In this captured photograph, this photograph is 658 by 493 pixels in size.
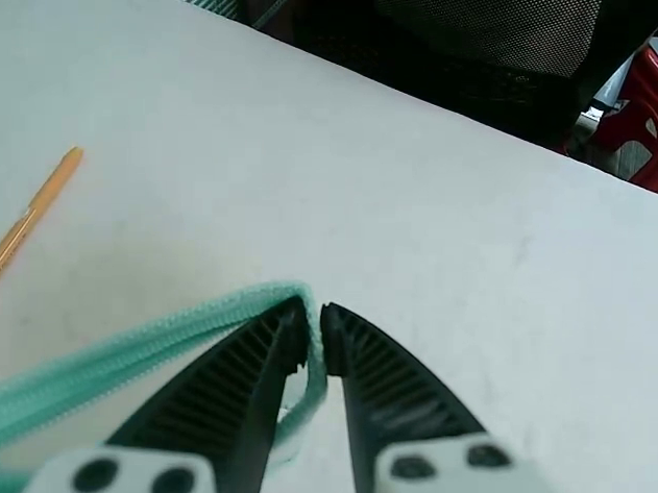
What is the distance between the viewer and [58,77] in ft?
1.130

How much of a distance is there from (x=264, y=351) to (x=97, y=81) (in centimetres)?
31.2

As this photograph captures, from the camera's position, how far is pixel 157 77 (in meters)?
0.353

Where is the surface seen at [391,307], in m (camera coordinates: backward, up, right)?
(-0.304, -0.040, 0.041)

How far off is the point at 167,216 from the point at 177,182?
2.5cm

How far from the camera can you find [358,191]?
333 millimetres

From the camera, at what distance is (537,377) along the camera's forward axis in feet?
0.972

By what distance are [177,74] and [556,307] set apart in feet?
1.042

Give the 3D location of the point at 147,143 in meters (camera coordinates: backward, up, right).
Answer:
(-0.332, 0.072, -0.126)

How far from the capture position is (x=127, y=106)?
0.341 meters

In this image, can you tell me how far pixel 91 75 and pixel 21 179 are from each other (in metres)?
0.093

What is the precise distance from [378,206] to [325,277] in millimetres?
65

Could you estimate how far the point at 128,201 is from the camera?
1.032 ft

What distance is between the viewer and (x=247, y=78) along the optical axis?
360mm

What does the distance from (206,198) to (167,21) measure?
0.158 metres

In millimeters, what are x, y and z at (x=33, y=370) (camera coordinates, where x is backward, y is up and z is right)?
(-271, -71, -168)

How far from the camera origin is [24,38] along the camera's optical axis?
13.96 inches

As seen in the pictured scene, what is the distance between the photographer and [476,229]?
33.0 centimetres
